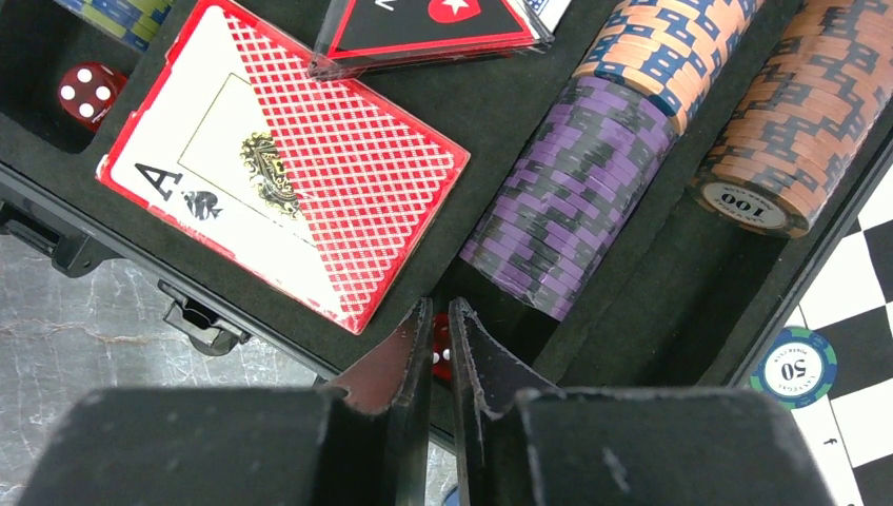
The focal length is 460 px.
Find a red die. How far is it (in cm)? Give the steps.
Pixel: (91, 84)
Endpoints: (72, 116), (103, 66)
Size in the image = sqrt((103 - 72)**2 + (116 - 66)**2) = 59 px
Real size ~ 1.9 cm
Distance = focal length * real size / size in the image = 460 * 1.9 / 59 = 14.8 cm
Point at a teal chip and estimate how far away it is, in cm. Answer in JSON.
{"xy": [795, 373], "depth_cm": 21.3}
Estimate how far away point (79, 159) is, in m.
0.139
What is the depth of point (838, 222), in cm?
15.3
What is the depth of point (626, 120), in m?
0.131
